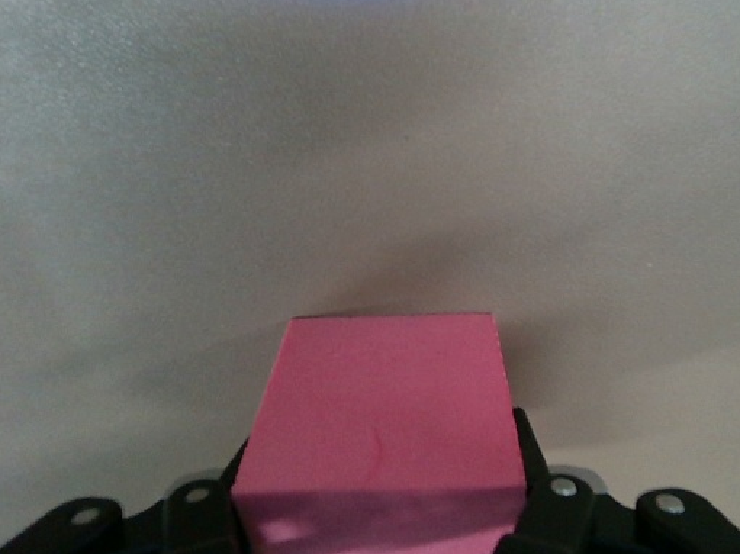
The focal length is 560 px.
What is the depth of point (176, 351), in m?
0.168
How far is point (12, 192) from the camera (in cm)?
14.3
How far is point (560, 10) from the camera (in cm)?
12.6
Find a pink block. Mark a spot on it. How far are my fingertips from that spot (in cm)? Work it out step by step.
Where the fingertips would meet: pixel (396, 430), depth: about 16.4 cm
Pink block: pixel (382, 463), depth: about 11.9 cm
Forward = object depth - fingertip depth = 11.9 - 16.4 = -4.5 cm
Right of the fingertips: about 0.0 cm
Down from the fingertips: about -0.9 cm
Straight-line distance = sqrt(forward^2 + right^2 + down^2) = sqrt((-4.5)^2 + 0.0^2 + (-0.9)^2) = 4.6 cm
